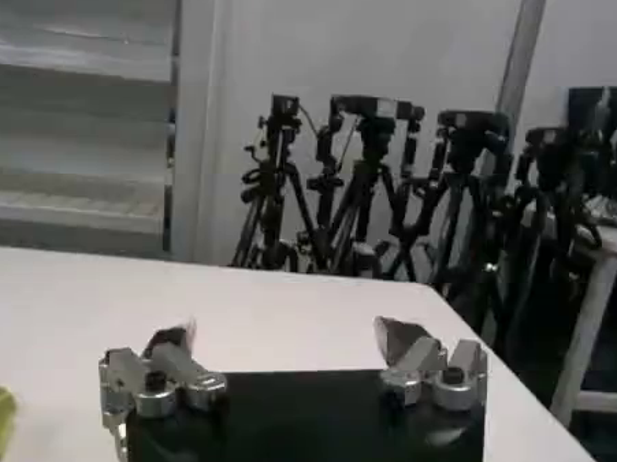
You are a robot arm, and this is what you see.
Is the point at [586, 313] further back in the scene than the point at [168, 181]?
Yep

how far away is the point at [263, 362] from the camera in this shot
Round it.
0.4 meters.

Can you tell how far the point at [272, 89] is from the camera? Round it.
1.6 meters from the camera.

Camera distance of the point at [616, 409]? Round it.
1.4 meters, roughly.

